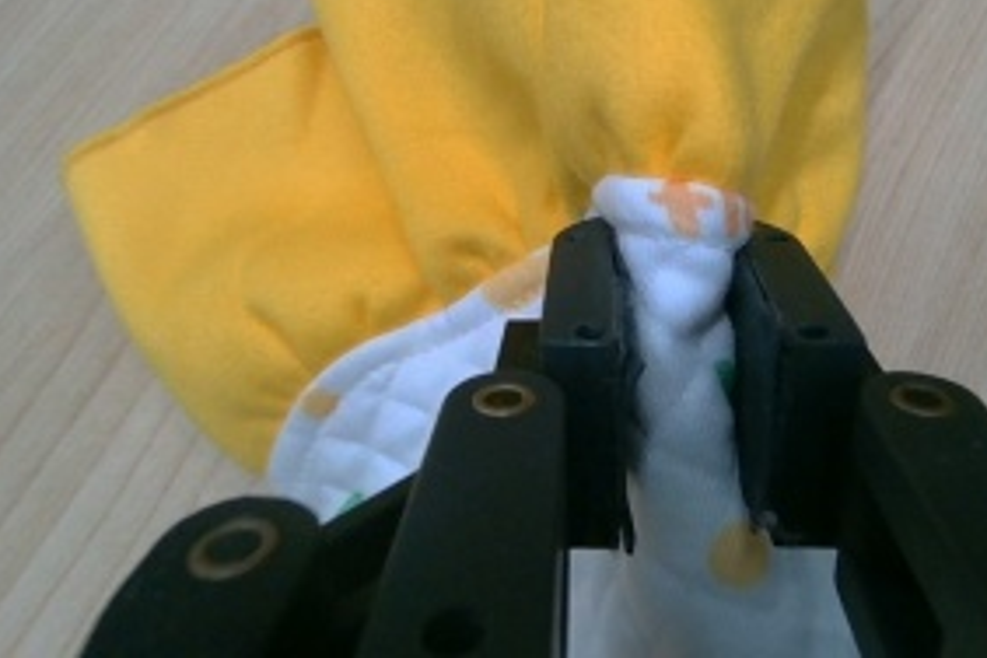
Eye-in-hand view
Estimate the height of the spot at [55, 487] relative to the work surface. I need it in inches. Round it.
0

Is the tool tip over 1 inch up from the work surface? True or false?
true

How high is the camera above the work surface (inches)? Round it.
7

